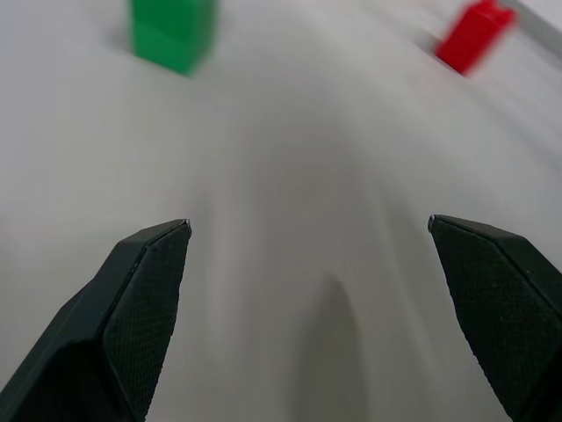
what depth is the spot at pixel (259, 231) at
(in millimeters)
around 136 mm

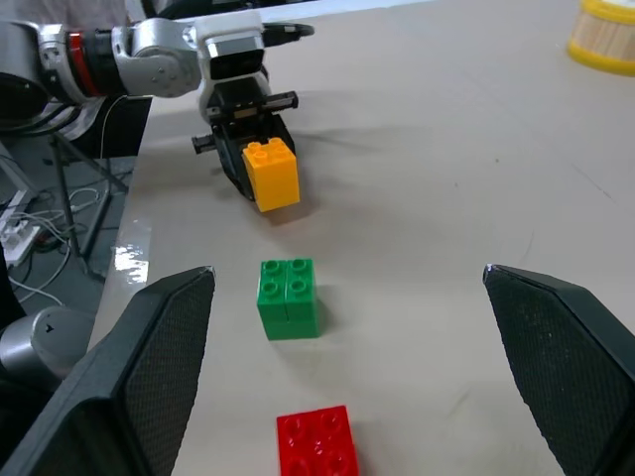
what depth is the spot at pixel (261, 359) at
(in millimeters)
around 220 mm

